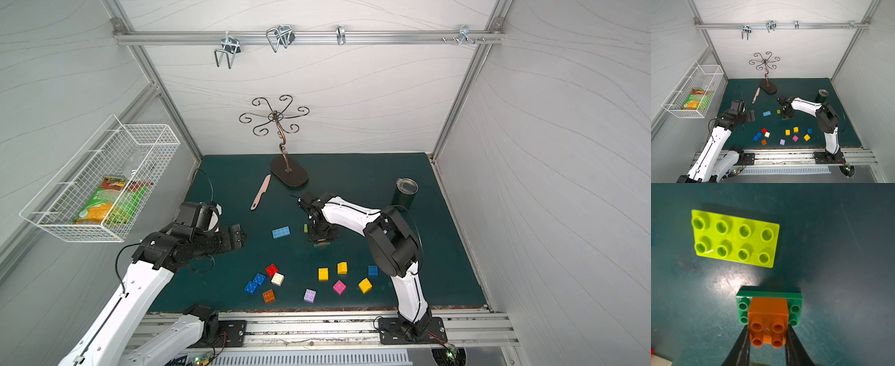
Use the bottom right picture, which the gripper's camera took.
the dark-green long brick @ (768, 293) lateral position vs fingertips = right: 0.1 in
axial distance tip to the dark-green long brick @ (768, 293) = 0.7 in
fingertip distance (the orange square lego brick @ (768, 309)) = 1.1 in
